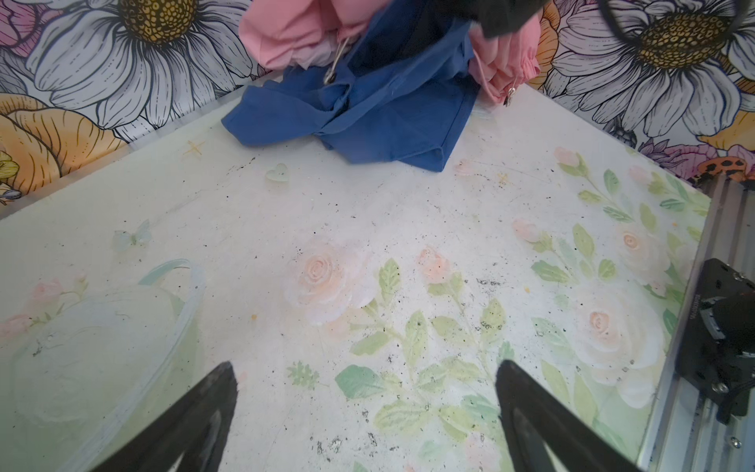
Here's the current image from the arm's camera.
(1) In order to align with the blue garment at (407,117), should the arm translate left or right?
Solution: right
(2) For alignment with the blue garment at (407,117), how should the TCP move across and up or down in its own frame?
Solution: 0.072 metres to the right, then 0.043 metres up
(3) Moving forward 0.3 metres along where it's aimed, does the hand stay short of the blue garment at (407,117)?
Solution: yes
